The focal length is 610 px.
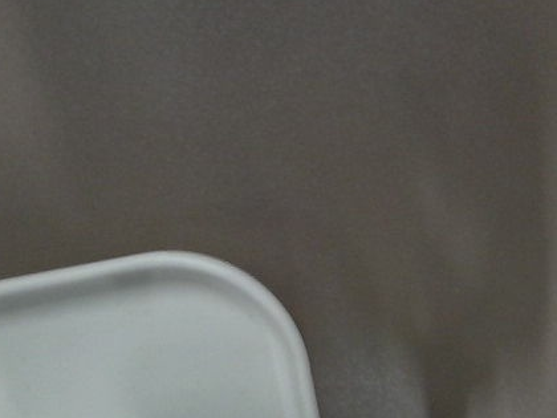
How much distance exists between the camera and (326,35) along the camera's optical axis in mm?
152

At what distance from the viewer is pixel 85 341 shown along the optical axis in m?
0.164

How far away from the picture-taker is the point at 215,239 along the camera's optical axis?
0.161 metres

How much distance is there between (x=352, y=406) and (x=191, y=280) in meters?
0.057

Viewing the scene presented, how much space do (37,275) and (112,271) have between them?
0.020 m

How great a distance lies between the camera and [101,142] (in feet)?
0.517

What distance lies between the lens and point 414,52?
153 mm

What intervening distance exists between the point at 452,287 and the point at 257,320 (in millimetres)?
53

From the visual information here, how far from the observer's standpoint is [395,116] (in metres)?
0.155

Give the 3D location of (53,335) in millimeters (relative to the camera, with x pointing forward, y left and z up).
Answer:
(164, 60, -34)

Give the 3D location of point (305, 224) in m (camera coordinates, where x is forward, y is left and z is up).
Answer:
(0.160, -0.007, -0.004)

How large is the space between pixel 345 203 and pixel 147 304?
5.9 cm

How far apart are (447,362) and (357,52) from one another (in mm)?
86

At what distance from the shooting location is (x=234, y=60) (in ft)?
0.504

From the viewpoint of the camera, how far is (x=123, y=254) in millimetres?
163

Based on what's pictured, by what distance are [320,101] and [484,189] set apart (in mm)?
48

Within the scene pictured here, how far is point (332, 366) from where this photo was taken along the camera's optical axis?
167 mm

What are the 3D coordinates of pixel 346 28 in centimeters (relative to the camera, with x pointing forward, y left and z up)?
(15.2, -1.7, 4.4)
